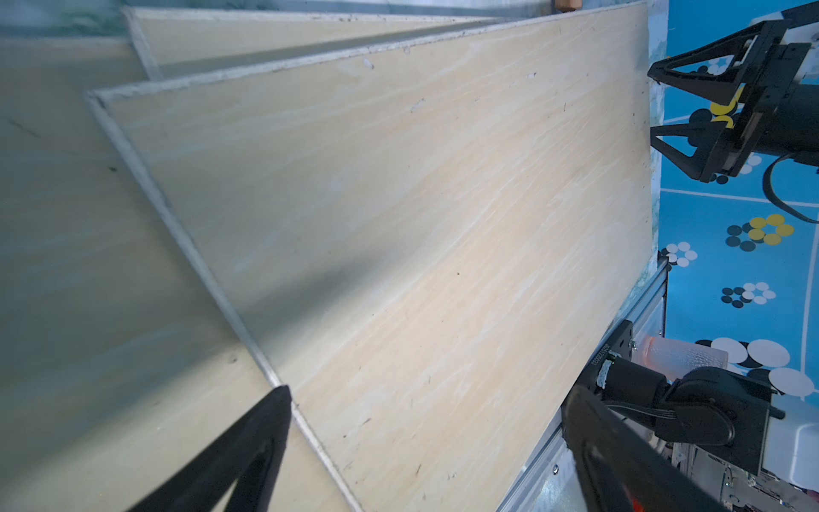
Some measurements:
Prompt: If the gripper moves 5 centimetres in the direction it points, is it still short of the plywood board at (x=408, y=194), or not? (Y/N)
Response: Y

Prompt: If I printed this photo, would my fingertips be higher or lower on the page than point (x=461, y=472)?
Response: higher

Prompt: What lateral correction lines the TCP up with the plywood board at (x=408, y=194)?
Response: left by 0.8 centimetres

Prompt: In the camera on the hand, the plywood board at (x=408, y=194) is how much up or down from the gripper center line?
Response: up by 4.0 centimetres

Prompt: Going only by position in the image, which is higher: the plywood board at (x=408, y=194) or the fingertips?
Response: the plywood board at (x=408, y=194)

